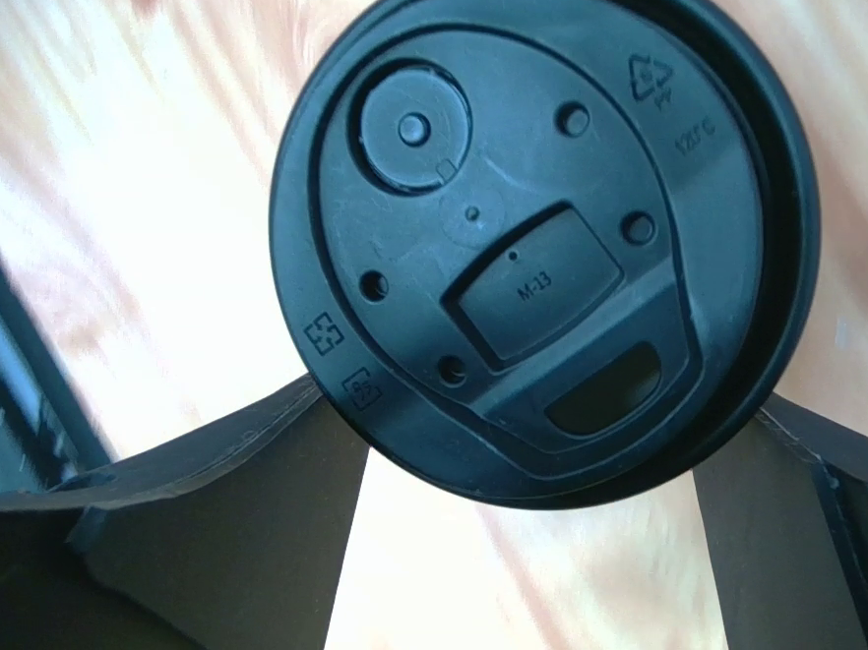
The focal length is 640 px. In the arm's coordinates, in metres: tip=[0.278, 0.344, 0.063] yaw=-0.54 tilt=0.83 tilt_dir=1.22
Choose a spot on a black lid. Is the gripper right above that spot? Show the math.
Black lid: pixel (546, 220)
Where the gripper would land: (524, 366)
Gap right in the image ~ 0.016 m
Gap up in the image ~ 0.032 m
Image right, in the arm's axes = (cos(yaw), sin(yaw)) = (cos(-0.54), sin(-0.54)) = (0.858, -0.514)
Image up, in the arm's axes = (-sin(yaw), cos(yaw)) = (0.514, 0.858)
Move = gap right * image right + gap up * image up = 0.016 * (0.858, -0.514) + 0.032 * (0.514, 0.858) = (0.030, 0.019) m
Target = tip + move = (0.278, 0.344) + (0.030, 0.019) = (0.308, 0.363) m
Distance to move = sqrt(0.030**2 + 0.019**2) = 0.036 m
Lined up (within 0.02 m)? 0.036 >= 0.02, so no
